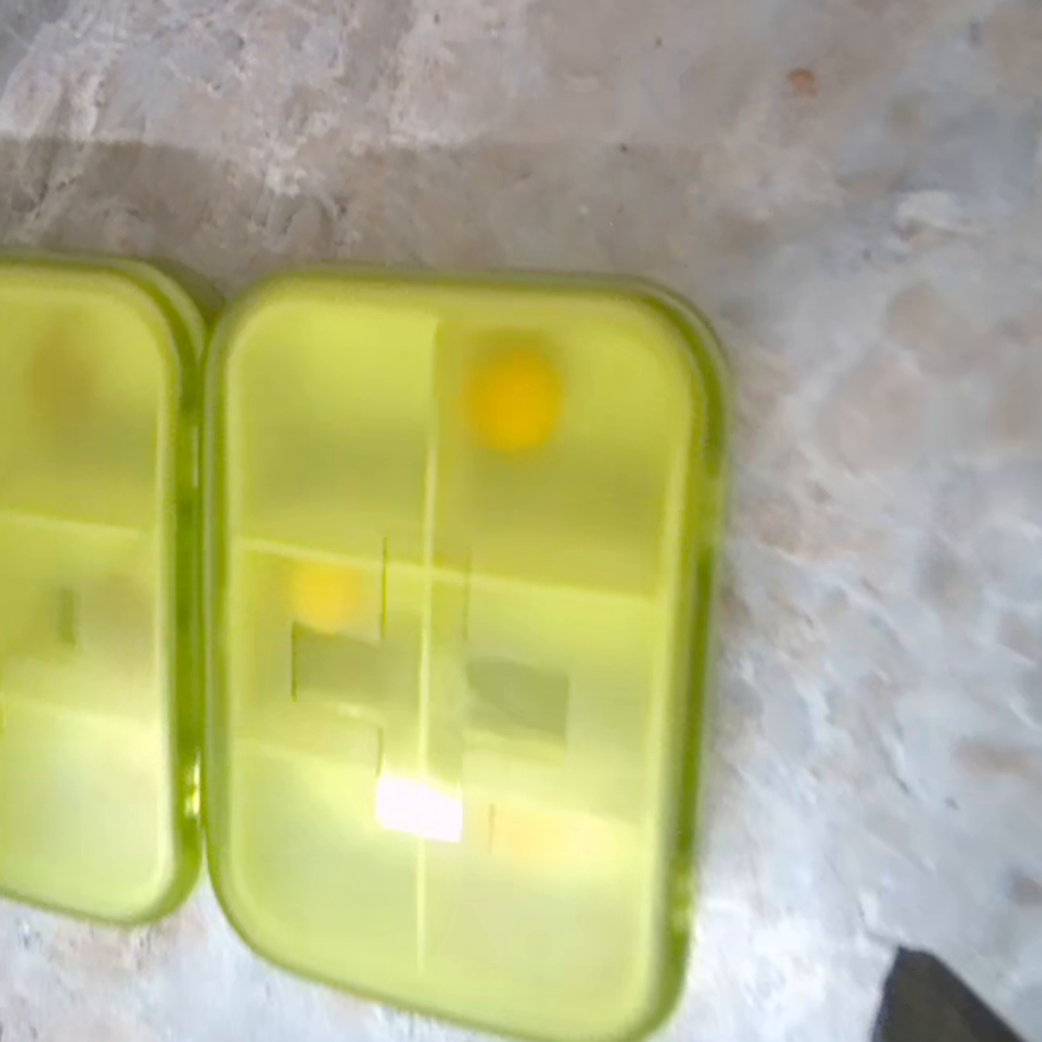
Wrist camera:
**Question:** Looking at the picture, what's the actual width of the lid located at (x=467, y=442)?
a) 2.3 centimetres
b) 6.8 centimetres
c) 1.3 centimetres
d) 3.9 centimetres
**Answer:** b)

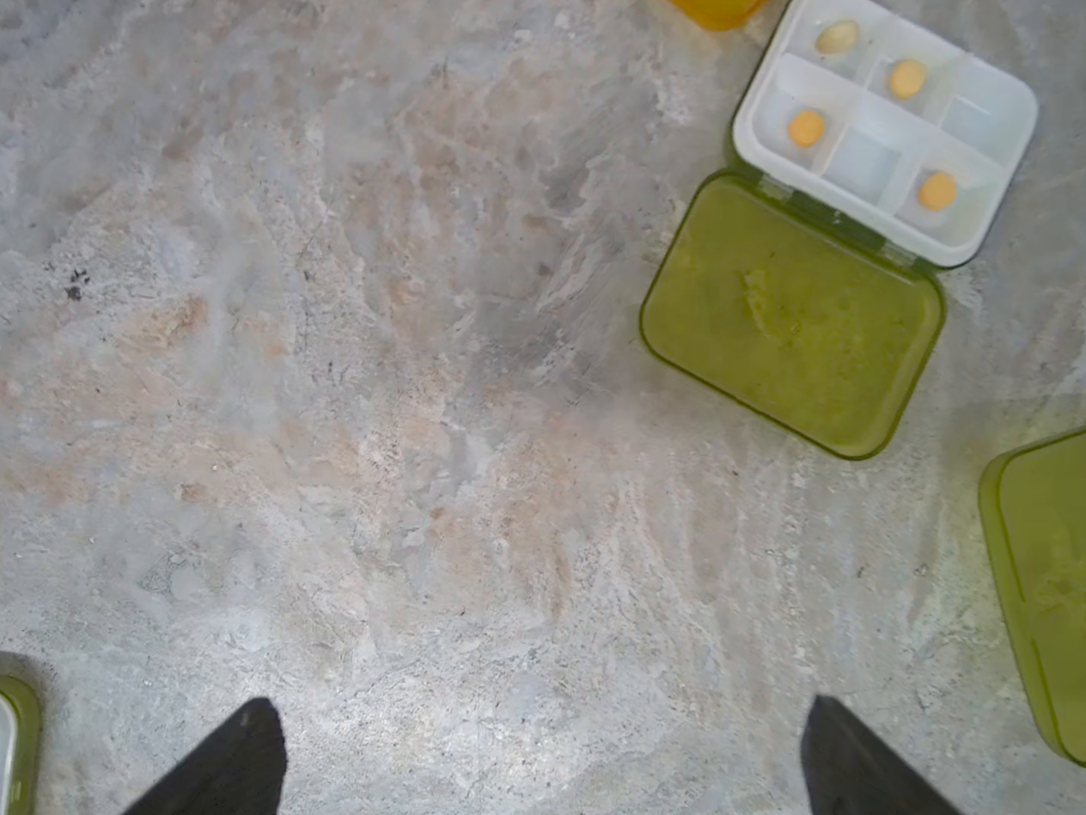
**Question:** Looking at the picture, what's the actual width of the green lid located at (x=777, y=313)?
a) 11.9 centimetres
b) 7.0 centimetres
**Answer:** b)

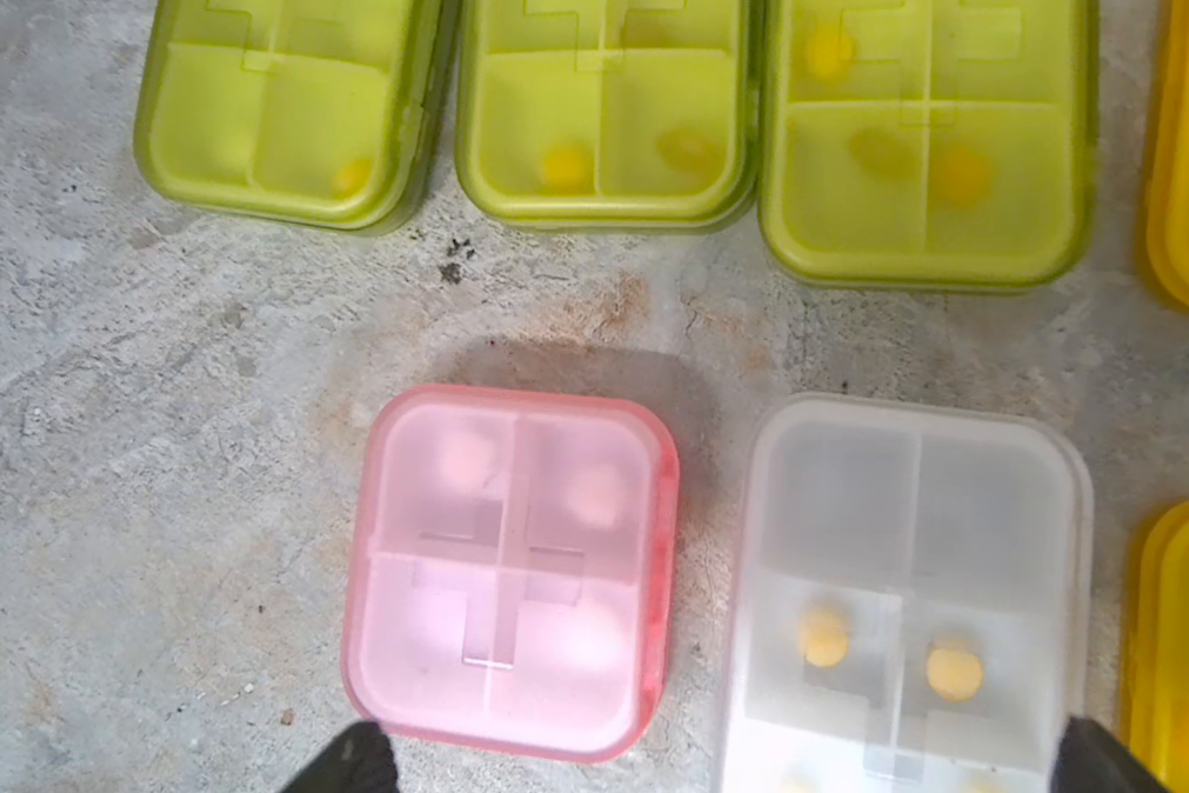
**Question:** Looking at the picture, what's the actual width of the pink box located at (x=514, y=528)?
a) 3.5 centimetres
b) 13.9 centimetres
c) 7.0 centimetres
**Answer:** c)

